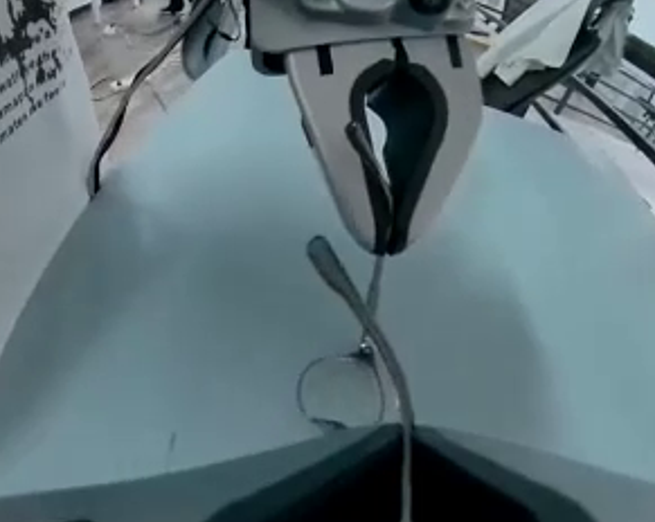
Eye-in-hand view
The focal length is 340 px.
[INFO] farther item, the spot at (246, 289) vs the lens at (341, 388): The spot at (246, 289)
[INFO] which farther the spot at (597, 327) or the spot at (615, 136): The spot at (615, 136)
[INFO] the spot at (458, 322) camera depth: 257 mm
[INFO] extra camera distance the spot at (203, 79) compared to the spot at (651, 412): 245 mm
